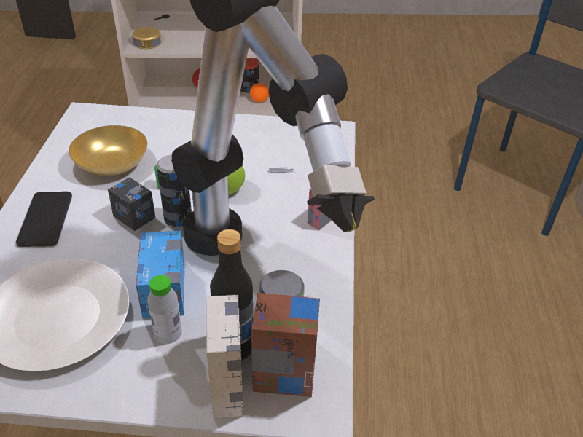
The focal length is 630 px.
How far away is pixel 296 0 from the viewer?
6.129ft

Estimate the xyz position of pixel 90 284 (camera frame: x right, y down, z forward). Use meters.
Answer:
(-0.337, 0.110, 1.049)

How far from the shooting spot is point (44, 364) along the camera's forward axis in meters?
0.917

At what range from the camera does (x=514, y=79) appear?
2284mm

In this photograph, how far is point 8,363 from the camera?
0.914 metres

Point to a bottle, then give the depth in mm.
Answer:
[164, 310], 920 mm

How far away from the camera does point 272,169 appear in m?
1.300

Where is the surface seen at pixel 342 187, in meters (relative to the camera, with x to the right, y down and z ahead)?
(0.070, -0.043, 0.867)

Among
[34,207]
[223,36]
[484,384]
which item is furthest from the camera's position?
[484,384]

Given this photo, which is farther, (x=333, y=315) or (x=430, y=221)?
(x=430, y=221)

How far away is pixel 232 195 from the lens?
1.246 m

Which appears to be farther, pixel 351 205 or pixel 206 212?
pixel 206 212

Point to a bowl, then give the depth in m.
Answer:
(108, 149), 1.338 m

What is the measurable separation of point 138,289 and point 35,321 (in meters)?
0.181

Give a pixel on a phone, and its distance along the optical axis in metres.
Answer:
(44, 219), 1.165 metres

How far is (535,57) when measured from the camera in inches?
95.22

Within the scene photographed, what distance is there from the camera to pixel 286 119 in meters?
0.933

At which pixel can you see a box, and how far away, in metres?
(159,261), 0.994 metres

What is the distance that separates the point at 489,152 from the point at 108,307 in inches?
83.51

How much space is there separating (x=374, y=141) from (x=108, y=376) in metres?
2.037

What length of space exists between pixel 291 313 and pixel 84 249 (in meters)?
0.472
